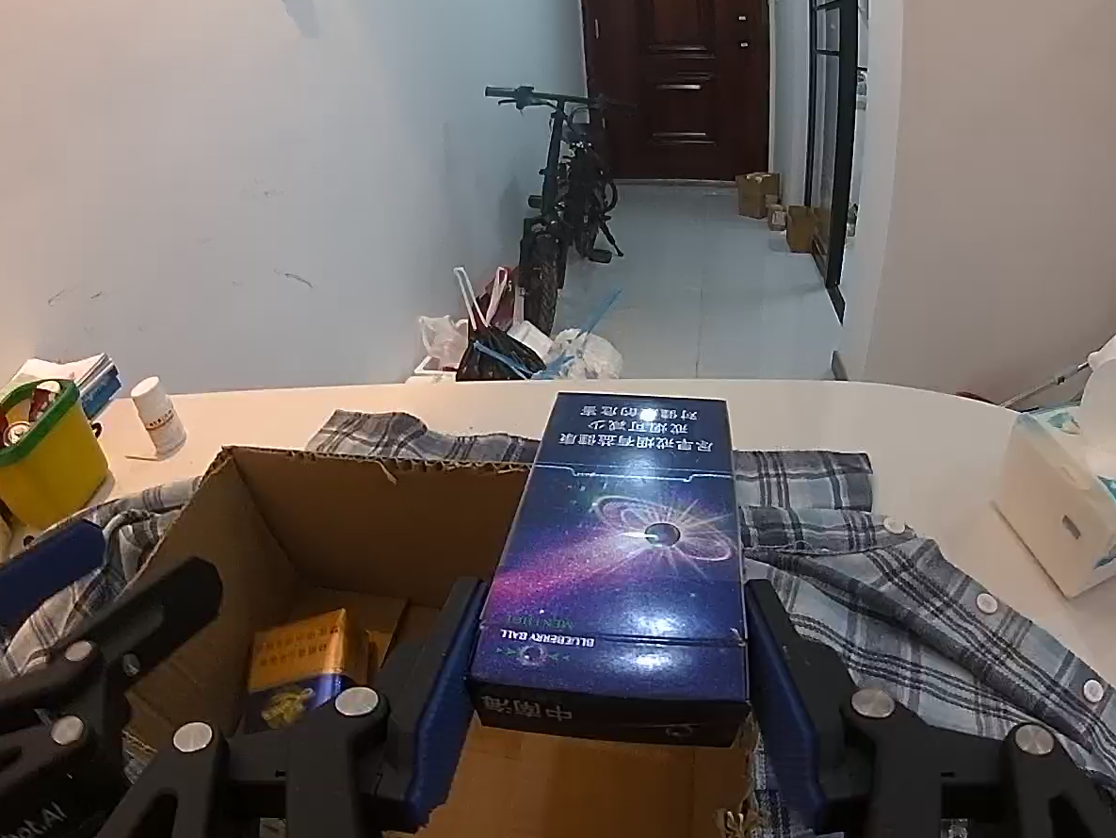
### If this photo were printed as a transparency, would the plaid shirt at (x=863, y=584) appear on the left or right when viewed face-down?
left

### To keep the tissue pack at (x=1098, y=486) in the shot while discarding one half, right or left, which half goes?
left

